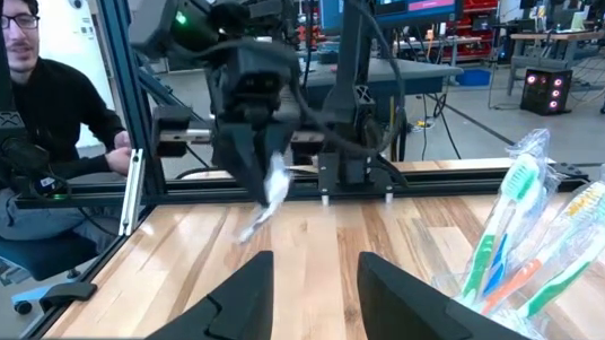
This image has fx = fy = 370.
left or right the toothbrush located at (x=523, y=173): Right.
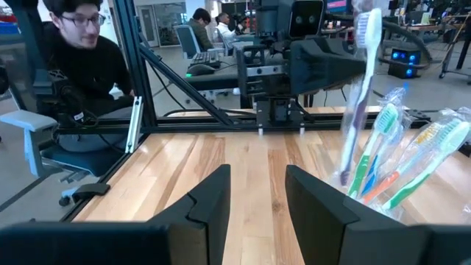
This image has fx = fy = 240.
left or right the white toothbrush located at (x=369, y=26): Right.
